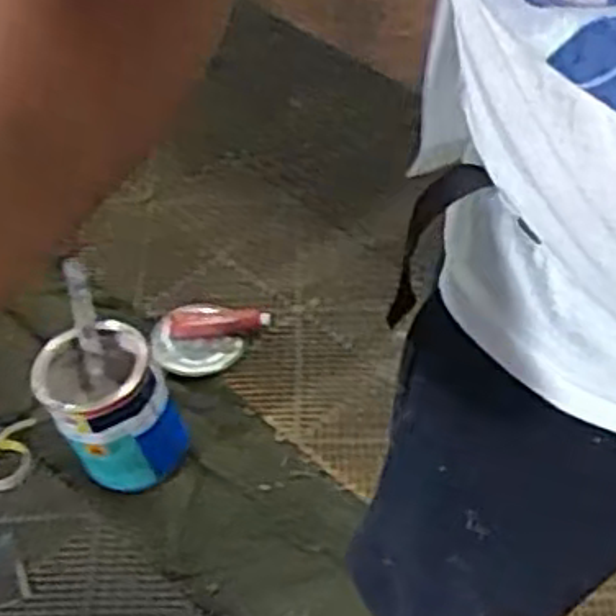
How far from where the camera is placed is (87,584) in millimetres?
1361

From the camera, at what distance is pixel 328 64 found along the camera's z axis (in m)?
2.12

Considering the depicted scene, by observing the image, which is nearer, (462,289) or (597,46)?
(597,46)

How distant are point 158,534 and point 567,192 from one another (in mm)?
1152

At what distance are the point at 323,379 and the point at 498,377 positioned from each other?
1028mm

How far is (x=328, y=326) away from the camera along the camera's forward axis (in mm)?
1694

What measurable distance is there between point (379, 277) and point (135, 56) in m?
1.44

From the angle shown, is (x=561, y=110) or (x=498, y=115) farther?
(x=498, y=115)

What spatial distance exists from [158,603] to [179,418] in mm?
289

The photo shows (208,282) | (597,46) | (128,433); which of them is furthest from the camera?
(208,282)

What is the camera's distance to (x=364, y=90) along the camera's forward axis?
2.15 m

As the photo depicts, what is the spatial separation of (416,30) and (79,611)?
57.63 inches

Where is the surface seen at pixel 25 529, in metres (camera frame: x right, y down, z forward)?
(-0.417, 0.328, 1.414)

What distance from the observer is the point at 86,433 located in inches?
53.97

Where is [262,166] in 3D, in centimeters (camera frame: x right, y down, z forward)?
(-8.5, -26.5, 195.3)

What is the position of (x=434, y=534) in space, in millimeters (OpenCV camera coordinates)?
(91, 163, 678)

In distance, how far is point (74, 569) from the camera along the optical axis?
4.532 ft

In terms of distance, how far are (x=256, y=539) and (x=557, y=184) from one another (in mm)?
1107

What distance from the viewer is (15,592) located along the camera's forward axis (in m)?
1.37

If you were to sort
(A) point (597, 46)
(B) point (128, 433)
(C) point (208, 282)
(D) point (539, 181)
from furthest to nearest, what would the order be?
(C) point (208, 282) > (B) point (128, 433) > (D) point (539, 181) > (A) point (597, 46)

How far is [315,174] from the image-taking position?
6.557ft

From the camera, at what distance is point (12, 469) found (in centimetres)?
150.1

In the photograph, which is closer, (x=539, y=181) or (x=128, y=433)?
(x=539, y=181)
